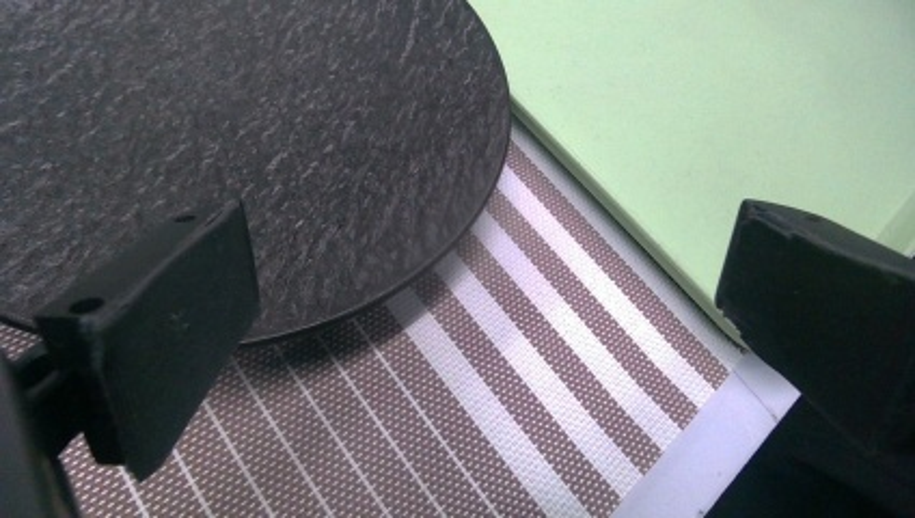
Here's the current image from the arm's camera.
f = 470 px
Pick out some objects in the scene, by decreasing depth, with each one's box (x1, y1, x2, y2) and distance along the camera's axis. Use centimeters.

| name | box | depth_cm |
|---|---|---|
| light green board | [470, 0, 915, 326] | 23.5 |
| black round plate | [0, 0, 509, 343] | 17.9 |
| striped woven placemat | [65, 130, 740, 516] | 16.7 |

